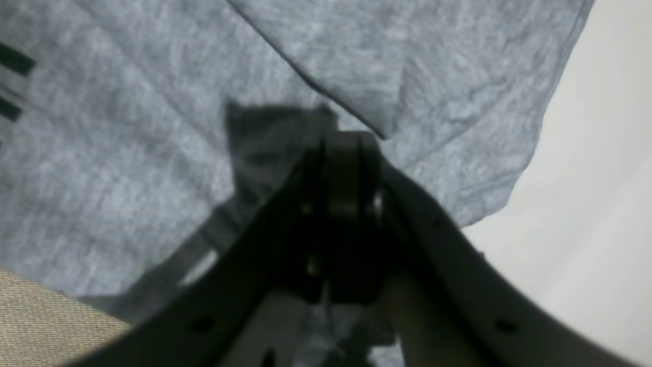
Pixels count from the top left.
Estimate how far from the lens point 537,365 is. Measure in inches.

2.0 inches.

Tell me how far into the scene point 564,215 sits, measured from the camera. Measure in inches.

8.2 inches.

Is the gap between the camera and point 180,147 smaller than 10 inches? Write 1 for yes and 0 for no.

1

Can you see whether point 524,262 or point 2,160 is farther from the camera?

Point 524,262.

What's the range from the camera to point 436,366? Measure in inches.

2.8 inches.

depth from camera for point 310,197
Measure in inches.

3.7 inches.

